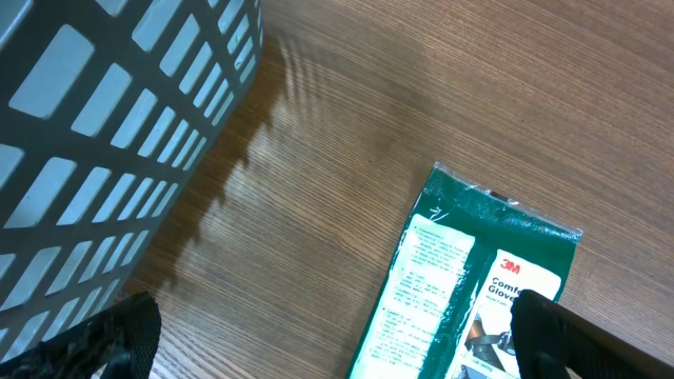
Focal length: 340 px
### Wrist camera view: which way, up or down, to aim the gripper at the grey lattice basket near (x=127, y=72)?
Head up to aim at the grey lattice basket.

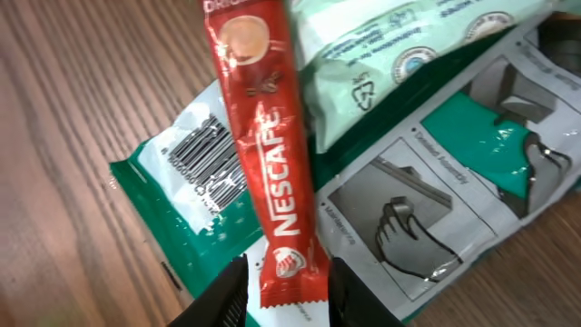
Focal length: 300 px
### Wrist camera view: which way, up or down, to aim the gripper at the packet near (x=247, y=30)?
Head up to aim at the packet near (x=247, y=30).

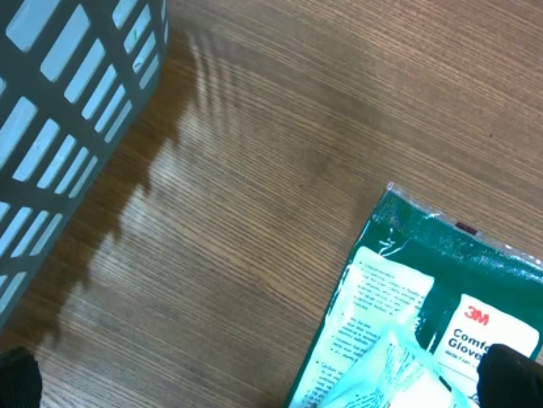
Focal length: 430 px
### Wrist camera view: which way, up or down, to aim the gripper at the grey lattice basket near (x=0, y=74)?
Head up to aim at the grey lattice basket.

